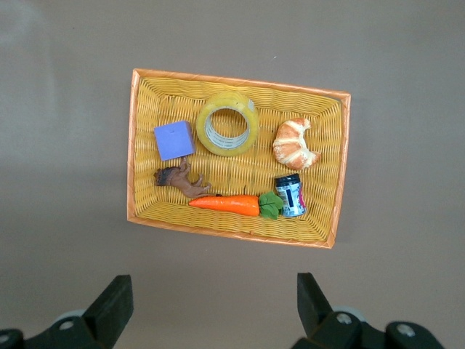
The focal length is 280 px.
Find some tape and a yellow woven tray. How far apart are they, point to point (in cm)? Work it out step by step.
Tape: at (221, 145), depth ≈ 52.5 cm
Yellow woven tray: at (165, 97), depth ≈ 55.6 cm
Gap in the image plane ≈ 15.0 cm
Depth gap = 55.6 - 52.5 = 3.1 cm
Distance = √(gap in the image plane² + depth gap²) = √(15.0² + 3.1²) = 15.3 cm
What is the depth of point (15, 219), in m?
0.606
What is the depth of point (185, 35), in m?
0.555
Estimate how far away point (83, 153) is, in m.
0.586
